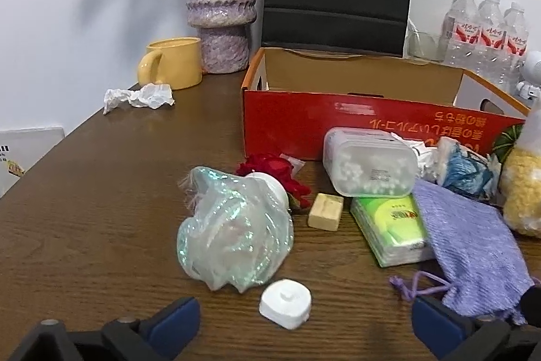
1. If tape were laid horizontally from the left edge of the picture, which would it reach only using more tape, the yellow mug or the red flower near 273,165? Format: JSON
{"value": "the red flower"}
2. To help someone find the yellow mug, should I tell them to look right of the red flower near 273,165 in the image? Format: JSON
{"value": "no"}
3. If you index the photo as a matrix with rows counted from the top, does the yellow mug sit in an earlier row than the red flower near 273,165? Format: JSON
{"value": "yes"}
4. Someone says the yellow mug is farther from the camera than the red flower near 273,165. Are they right? Format: JSON
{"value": "yes"}
5. With fake shallow focus locked on the nearest part of the scene, which of the yellow mug or the red flower near 273,165 would look softer? Format: JSON
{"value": "the yellow mug"}
